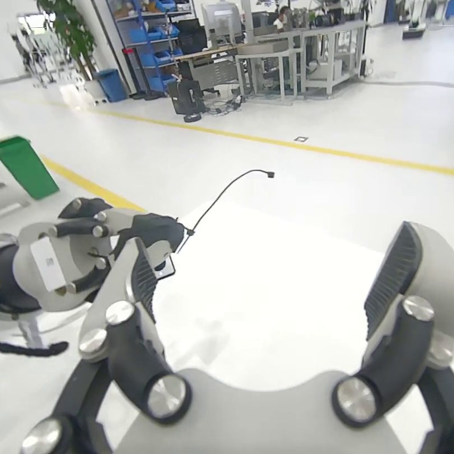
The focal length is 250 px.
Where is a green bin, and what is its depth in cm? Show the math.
Location: (23, 167)
Edges: (13, 176), (36, 154)
Span in the image = √((36 - 13)² + (176 - 154)²) = 32 px
Actual span ≈ 24.0 cm
Distance = focal length × actual span / span in the image = 250 × 24.0 / 32 = 187.5 cm
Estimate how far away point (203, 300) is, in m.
0.40
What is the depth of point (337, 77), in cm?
357.4
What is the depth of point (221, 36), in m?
3.69
